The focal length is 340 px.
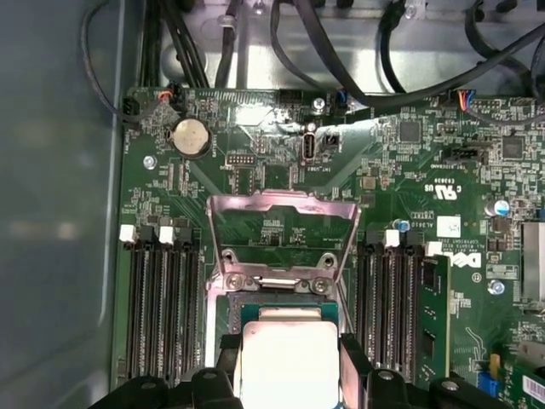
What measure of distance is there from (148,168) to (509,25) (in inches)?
9.26

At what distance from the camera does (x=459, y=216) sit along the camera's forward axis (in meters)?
0.187

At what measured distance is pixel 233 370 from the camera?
115 mm

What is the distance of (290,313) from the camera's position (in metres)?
0.154

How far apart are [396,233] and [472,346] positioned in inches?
3.15

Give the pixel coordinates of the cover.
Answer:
[281,204]

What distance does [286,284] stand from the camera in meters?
0.181

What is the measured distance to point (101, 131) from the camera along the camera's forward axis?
6.88 inches

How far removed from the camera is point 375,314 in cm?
18.2

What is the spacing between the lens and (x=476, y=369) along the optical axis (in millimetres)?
182

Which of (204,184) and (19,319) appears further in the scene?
(204,184)

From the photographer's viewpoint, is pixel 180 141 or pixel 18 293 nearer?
pixel 18 293

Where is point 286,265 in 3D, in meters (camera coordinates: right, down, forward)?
(0.009, 0.032, 0.187)

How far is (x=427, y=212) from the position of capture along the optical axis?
18.7 cm

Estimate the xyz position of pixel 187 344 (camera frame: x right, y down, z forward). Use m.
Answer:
(-0.046, 0.075, 0.184)

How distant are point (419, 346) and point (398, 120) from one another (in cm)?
12.3

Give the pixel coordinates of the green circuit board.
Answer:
(383,169)

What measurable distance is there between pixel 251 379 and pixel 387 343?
0.079 m

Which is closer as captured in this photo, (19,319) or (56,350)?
(19,319)
